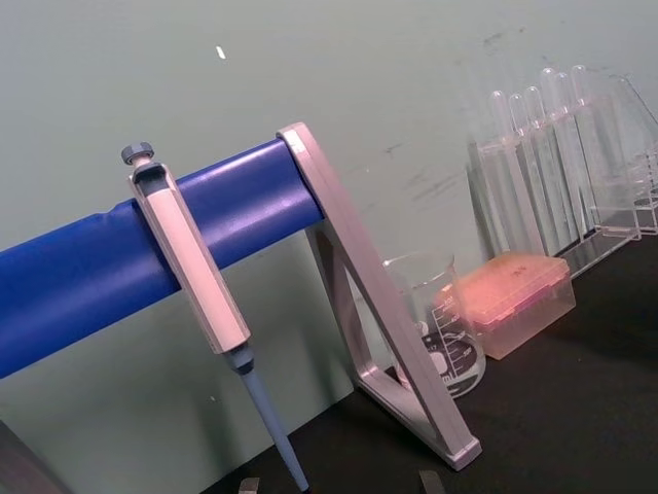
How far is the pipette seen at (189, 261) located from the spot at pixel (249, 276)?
18.5 cm
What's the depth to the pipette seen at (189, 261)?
24.7 cm
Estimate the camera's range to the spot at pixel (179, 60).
39.7 cm
